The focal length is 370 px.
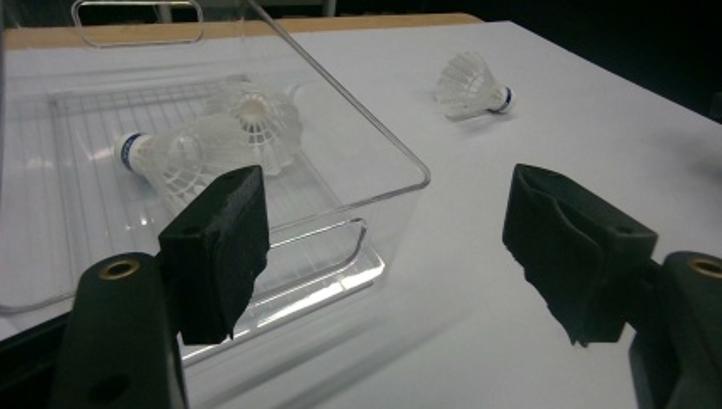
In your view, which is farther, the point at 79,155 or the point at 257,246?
the point at 79,155

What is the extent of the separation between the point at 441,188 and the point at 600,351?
0.478ft

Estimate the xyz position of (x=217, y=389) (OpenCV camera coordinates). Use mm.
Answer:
(-63, 81, 162)

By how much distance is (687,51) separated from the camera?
56.7 centimetres

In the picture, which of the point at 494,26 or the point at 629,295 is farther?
the point at 494,26

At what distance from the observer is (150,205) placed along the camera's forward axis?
22.5 cm

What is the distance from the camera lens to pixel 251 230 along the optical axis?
89mm

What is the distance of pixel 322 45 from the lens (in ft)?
1.475

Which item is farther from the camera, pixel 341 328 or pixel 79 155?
pixel 79 155

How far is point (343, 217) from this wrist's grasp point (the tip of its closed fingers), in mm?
39

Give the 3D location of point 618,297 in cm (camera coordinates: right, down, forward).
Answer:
(5.1, 1.8, 7.3)

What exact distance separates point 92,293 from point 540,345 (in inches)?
8.42

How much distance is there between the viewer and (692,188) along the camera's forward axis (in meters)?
0.355

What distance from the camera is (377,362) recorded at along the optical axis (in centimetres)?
18.3

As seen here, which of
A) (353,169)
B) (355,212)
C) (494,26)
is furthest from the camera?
(494,26)

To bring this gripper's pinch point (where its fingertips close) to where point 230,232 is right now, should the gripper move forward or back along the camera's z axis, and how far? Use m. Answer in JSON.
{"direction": "back", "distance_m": 0.034}

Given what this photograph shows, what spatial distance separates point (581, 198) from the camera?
0.083 m

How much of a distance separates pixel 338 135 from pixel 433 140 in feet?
0.434

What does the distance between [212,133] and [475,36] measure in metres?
0.510

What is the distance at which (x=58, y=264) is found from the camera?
18.7 centimetres

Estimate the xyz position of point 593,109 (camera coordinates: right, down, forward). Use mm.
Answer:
(285, -116, 450)

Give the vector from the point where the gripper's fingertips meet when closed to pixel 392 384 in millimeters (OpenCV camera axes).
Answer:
(5, 84, 65)

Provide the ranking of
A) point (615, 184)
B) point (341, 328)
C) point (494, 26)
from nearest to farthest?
point (341, 328)
point (615, 184)
point (494, 26)

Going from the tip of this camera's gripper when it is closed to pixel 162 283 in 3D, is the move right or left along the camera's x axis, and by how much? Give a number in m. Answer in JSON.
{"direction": "left", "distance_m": 0.046}

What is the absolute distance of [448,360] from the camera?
0.190 m

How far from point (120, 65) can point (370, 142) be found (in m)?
0.279

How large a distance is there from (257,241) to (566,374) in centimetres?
18.8
